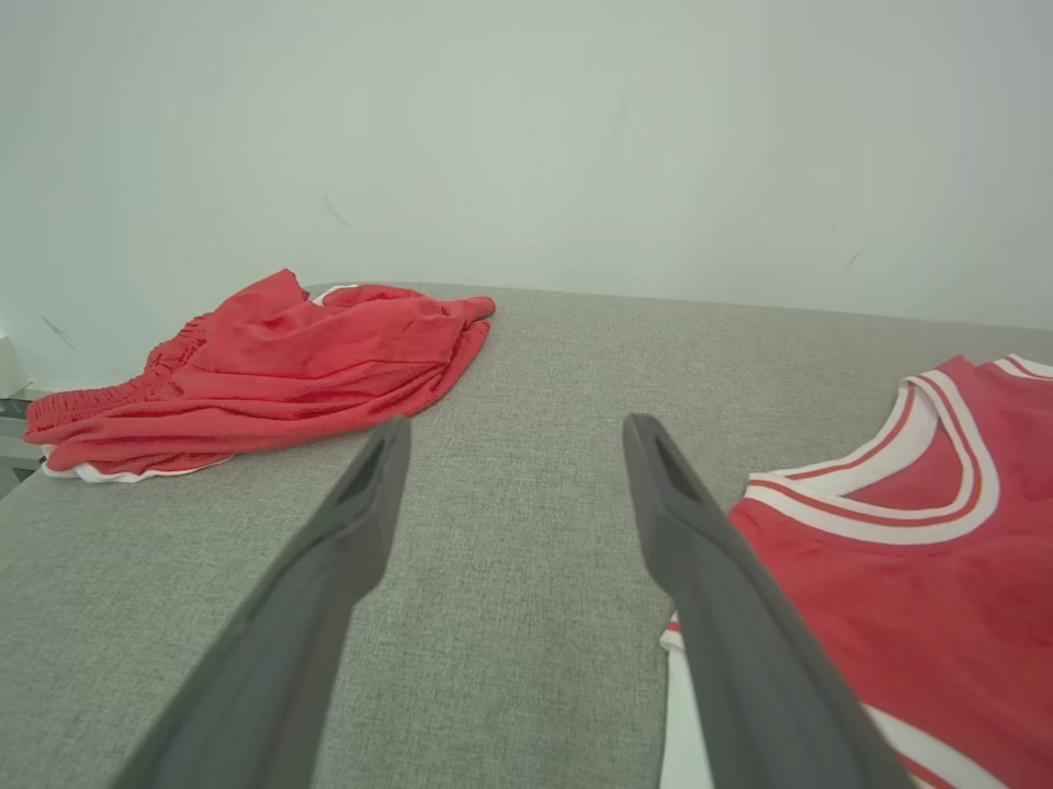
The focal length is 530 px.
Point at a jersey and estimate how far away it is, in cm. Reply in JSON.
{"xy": [992, 581], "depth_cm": 18.0}
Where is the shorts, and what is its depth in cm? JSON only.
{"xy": [281, 363], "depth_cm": 27.7}
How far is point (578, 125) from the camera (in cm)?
53.0
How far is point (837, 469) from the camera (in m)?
0.25
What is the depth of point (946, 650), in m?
0.17
